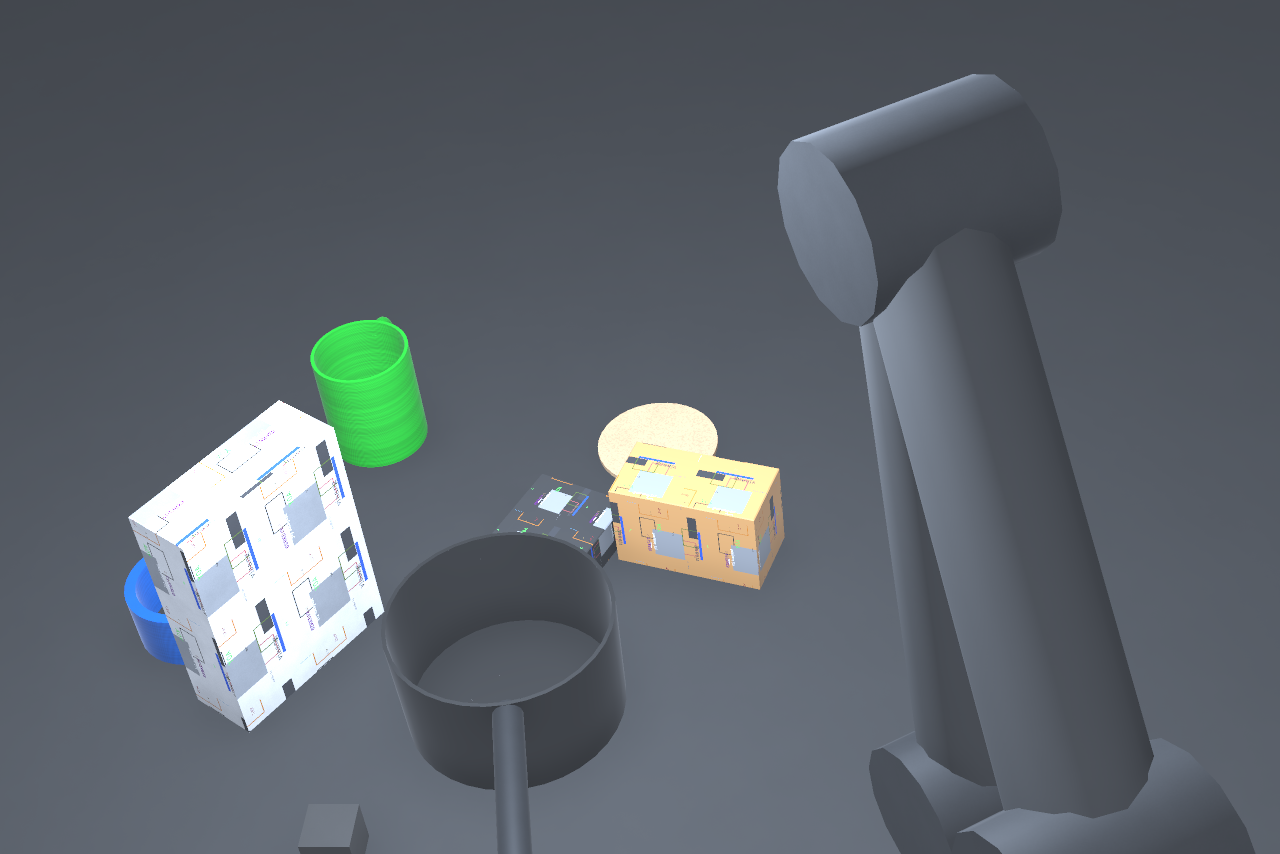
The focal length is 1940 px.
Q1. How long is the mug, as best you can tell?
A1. about 0.13 m

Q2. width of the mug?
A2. about 0.08 m

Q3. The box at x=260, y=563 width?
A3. about 0.16 m

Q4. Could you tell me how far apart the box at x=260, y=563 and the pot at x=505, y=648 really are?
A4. about 0.21 m

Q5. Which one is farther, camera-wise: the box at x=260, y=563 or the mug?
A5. the mug

